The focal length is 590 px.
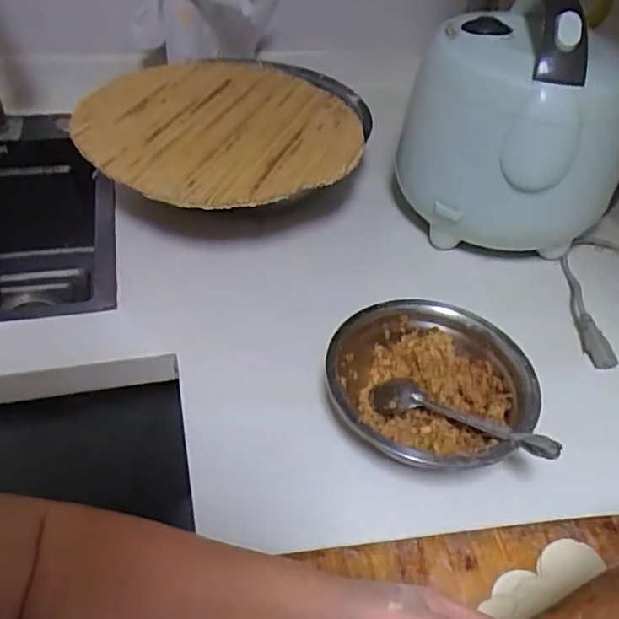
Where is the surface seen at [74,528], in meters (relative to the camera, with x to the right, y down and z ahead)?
(-0.151, 0.140, 0.382)

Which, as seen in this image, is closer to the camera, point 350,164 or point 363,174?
point 350,164

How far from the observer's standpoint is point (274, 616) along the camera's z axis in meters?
0.331

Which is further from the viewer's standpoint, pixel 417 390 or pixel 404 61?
pixel 404 61

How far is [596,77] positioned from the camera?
565 millimetres

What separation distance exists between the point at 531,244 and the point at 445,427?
0.918ft

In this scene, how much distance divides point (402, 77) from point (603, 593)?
0.989m

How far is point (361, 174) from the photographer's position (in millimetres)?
819

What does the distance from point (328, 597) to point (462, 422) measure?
0.670 ft

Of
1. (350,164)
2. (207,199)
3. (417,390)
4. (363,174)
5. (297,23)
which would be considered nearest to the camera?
(417,390)

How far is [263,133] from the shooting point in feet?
2.306

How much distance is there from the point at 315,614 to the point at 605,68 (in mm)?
546

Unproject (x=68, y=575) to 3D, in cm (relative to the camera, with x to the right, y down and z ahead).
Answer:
(-14.4, 15.9, 35.5)

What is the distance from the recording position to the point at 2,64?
2.933 feet

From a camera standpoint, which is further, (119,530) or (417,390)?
(417,390)

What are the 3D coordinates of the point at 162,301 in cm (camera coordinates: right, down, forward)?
(-15.5, -0.8, 62.7)

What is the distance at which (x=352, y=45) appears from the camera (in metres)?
1.046

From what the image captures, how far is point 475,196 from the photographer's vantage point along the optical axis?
656mm

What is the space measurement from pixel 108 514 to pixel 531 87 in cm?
52.6

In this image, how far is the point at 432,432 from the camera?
1.646 ft

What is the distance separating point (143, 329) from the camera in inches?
23.15

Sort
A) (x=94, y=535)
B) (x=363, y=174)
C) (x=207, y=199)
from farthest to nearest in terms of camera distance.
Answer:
(x=363, y=174) > (x=207, y=199) > (x=94, y=535)

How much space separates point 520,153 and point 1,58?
0.769 metres
